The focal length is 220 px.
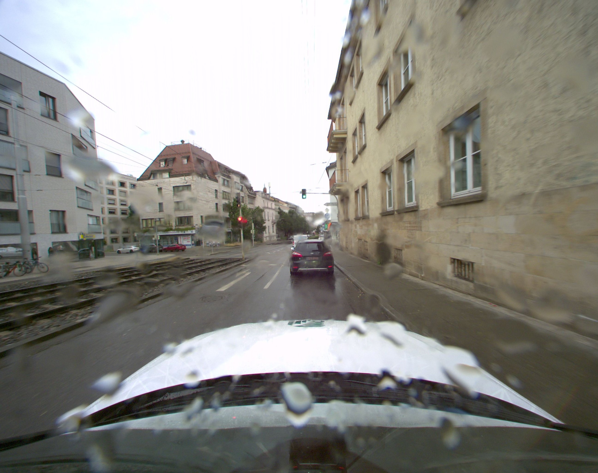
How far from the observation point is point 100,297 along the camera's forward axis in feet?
21.0

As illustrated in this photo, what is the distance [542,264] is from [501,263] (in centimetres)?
68

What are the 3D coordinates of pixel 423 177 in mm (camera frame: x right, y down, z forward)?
(3439, -1642, 6428)

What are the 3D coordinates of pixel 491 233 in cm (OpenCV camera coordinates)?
(349, -3, 414)

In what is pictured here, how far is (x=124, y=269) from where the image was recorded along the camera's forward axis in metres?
13.8

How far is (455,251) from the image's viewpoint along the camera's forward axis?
517 centimetres

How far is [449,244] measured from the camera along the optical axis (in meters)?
5.38

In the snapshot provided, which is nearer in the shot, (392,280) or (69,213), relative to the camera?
(392,280)

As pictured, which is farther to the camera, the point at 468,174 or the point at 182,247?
the point at 182,247

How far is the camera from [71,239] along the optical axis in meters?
23.9

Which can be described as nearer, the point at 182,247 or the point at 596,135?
the point at 596,135

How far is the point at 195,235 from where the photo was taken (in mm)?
42633

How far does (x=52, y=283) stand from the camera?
10.0m

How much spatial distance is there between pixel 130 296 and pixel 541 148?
367 inches

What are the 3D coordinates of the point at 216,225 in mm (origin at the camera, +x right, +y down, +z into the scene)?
(-20107, -2155, 52018)

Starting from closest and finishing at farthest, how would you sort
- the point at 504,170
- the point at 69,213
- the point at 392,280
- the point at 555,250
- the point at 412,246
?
the point at 555,250 < the point at 504,170 < the point at 392,280 < the point at 412,246 < the point at 69,213

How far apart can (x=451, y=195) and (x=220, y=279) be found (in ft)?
26.7

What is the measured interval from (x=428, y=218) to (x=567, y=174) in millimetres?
3315

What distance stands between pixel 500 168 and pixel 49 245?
3385 centimetres

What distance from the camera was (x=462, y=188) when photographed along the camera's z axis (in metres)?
5.44

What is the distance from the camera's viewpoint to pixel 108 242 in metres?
62.7

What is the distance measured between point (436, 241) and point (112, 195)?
83767mm

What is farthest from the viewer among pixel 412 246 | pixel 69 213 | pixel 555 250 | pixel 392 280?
pixel 69 213
